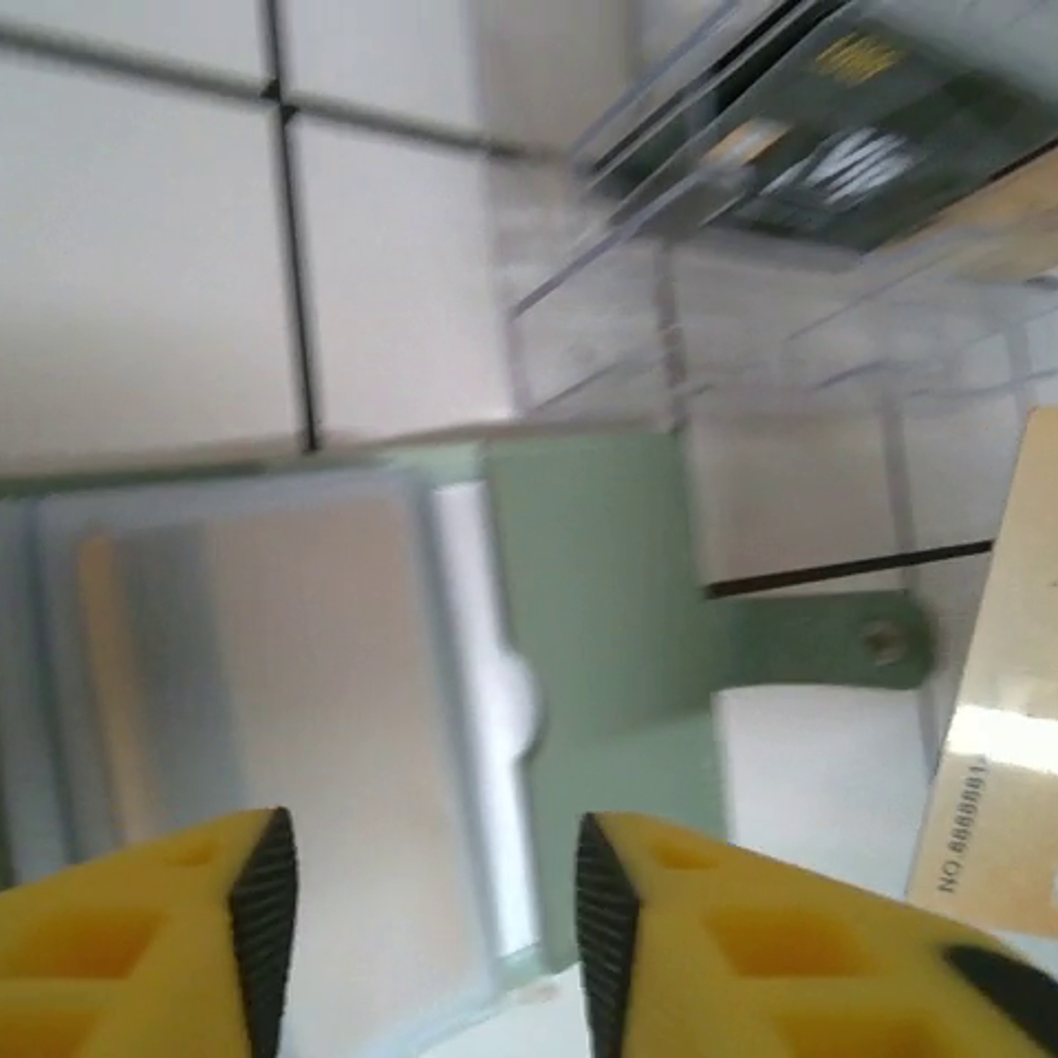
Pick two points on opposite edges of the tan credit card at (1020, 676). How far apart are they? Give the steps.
Actual size ≈ 7.8 cm
Endpoints: (1020, 461), (1020, 931)
Apparent size = 931 − 461 = 470 px
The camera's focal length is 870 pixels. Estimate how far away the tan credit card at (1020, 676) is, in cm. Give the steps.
Depth = focal length × actual size ÷ apparent size = 870 × 7.8 ÷ 470 = 14.4 cm
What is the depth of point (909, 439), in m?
0.273
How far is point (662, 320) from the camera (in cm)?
21.0
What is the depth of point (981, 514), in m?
0.296
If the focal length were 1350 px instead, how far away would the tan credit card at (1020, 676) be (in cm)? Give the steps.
Depth = focal length × actual size ÷ apparent size = 1350 × 7.8 ÷ 470 = 22.4 cm
